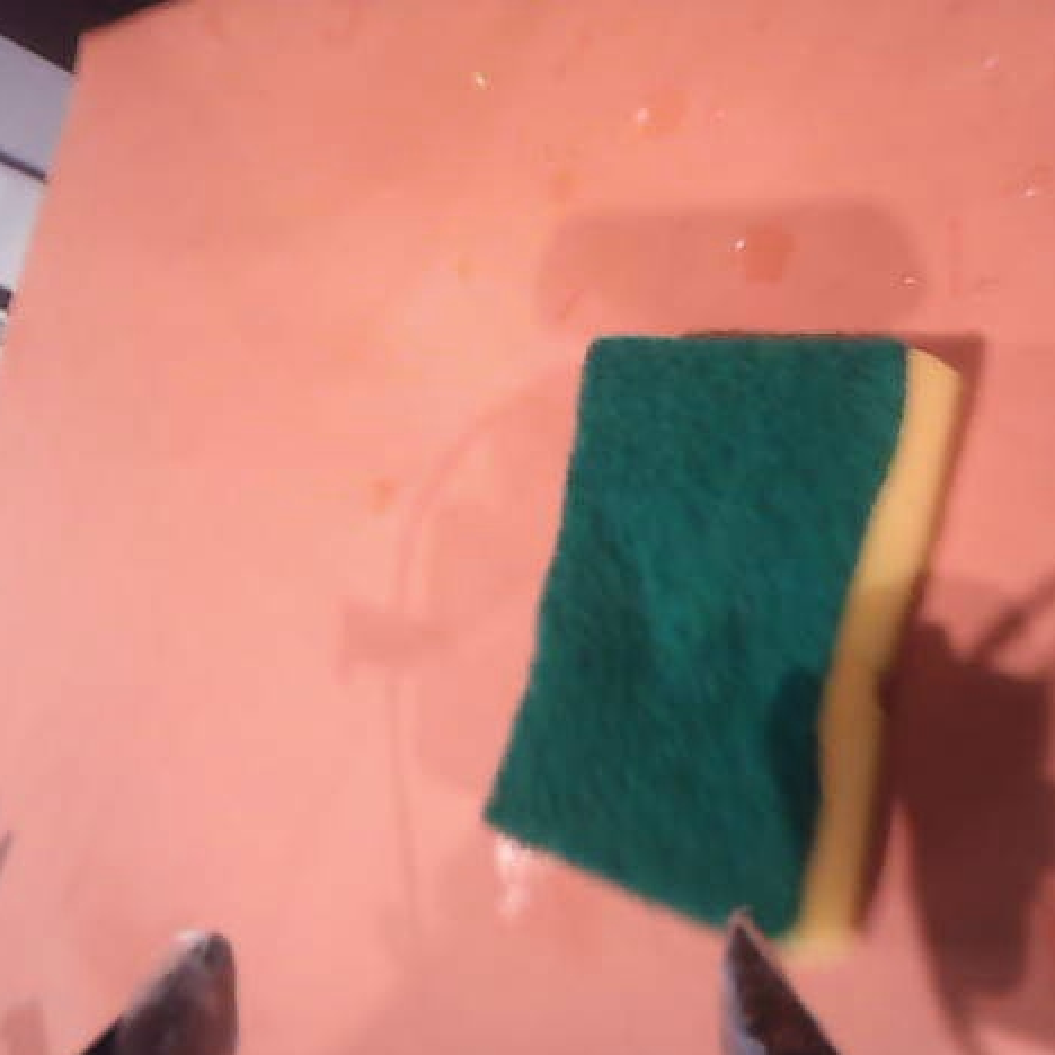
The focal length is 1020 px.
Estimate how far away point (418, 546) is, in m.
0.28
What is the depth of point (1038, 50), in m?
0.20
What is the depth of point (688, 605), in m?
0.19
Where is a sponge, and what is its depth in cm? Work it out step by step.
Pixel: (693, 754)
Opposite edges: (664, 902), (771, 338)
Size in pixels = √((771 − 664)² + (902 − 338)²) = 574 px
Physical size ≈ 10.3 cm
Depth = focal length × physical size / size in pixels = 1020 × 10.3 / 574 = 18.3 cm
